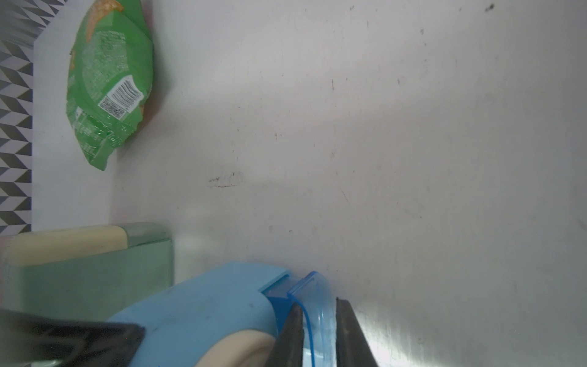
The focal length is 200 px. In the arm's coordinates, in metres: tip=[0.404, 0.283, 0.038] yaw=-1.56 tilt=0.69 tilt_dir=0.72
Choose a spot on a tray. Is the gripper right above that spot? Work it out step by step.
Tray: pixel (317, 295)
Spot straight below the gripper: (332, 289)
Gap right in the image ≈ -0.005 m
Gap up in the image ≈ -0.001 m
Image right, in the arm's axes = (cos(yaw), sin(yaw)) = (cos(-1.56), sin(-1.56)) = (0.011, -1.000)
Image up, in the arm's axes = (-sin(yaw), cos(yaw)) = (1.000, 0.011)
Move = gap right × image right + gap up × image up = -0.005 × (0.011, -1.000) + (-0.001) × (1.000, 0.011) = (-0.001, 0.005) m
Goal = tip + move = (0.404, 0.283) + (-0.001, 0.005) = (0.403, 0.288) m
Length of the move = √((-0.001)² + 0.005²) = 0.005 m
Lined up (within 0.02 m)? 0.005 < 0.02, so yes
